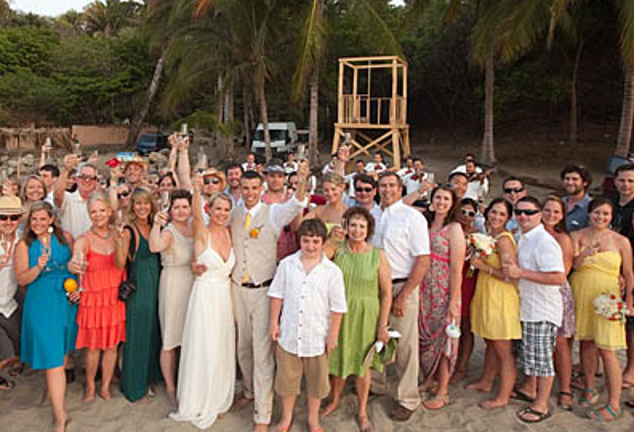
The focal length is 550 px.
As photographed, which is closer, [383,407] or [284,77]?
[383,407]

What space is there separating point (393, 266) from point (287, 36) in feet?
54.9

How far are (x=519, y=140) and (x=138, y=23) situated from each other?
21077 millimetres

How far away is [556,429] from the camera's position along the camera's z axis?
4446 mm

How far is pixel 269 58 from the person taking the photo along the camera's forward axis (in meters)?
20.4

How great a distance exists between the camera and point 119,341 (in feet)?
14.1

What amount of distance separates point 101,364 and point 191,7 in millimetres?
16676

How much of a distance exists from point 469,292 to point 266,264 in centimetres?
175

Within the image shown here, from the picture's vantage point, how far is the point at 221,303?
4133mm

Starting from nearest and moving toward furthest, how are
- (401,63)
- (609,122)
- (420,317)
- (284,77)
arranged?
(420,317)
(401,63)
(284,77)
(609,122)

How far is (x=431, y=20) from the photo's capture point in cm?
3100

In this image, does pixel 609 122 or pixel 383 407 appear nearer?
pixel 383 407

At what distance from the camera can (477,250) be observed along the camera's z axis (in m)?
4.47

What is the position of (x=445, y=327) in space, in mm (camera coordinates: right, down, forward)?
(955, 823, 4493)

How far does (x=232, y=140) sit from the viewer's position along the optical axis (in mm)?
24455

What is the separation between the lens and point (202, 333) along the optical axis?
4.12 meters

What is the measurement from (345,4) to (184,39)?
19.9ft

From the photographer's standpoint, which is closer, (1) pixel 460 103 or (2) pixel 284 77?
(2) pixel 284 77

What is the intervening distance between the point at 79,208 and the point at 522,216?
3.73 m

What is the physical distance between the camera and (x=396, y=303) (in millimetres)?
4262

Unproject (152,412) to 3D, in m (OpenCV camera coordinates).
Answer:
(-1.26, 1.48, 4.28)

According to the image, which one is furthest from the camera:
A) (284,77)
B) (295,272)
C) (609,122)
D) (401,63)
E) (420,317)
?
(609,122)

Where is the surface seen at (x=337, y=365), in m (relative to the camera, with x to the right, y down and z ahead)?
(0.13, 1.07, 4.24)
